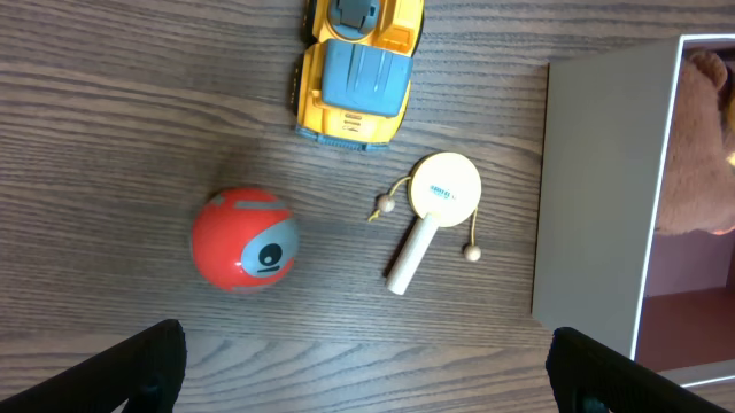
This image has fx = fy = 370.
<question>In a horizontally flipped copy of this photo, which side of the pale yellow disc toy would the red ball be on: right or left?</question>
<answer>right</answer>
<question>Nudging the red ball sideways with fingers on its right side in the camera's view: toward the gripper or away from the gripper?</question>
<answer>away from the gripper</answer>
